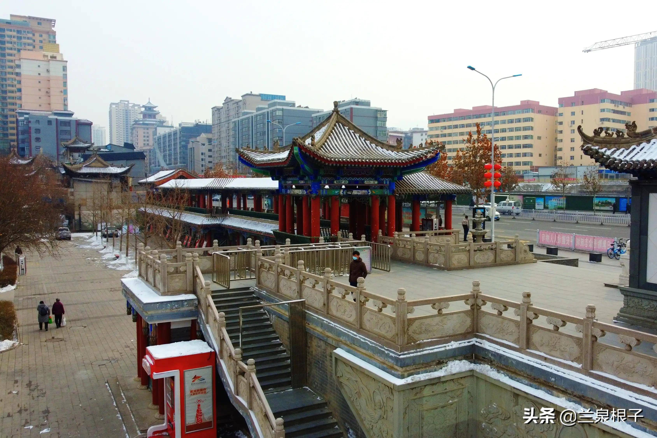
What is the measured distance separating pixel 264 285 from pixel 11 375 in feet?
29.8

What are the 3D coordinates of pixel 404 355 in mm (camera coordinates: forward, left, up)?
(8352, -1222, -2196)

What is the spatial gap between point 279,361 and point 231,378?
1332 mm

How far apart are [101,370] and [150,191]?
30084mm

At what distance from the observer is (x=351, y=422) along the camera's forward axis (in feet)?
31.5

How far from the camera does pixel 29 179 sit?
44.3 m

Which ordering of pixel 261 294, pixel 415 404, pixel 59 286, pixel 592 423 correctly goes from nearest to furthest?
pixel 592 423
pixel 415 404
pixel 261 294
pixel 59 286

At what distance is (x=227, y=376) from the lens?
1055 cm

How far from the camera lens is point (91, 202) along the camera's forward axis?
62.1m

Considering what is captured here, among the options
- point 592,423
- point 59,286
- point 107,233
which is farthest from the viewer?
point 107,233

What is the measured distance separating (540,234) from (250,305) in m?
25.6

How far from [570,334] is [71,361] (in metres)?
15.6

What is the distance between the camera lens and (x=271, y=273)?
12.7 meters

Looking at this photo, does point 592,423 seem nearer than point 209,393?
Yes

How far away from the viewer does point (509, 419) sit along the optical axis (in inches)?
326

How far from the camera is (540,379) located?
7.82m

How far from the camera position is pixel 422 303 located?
8703mm

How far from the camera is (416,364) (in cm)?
847

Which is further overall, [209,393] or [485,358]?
[209,393]

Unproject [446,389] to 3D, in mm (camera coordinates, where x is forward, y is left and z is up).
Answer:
(8711, -1971, -2850)

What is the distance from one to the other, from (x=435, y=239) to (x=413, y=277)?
5.60 meters

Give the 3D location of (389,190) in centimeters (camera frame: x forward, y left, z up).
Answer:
(2073, -243, 114)
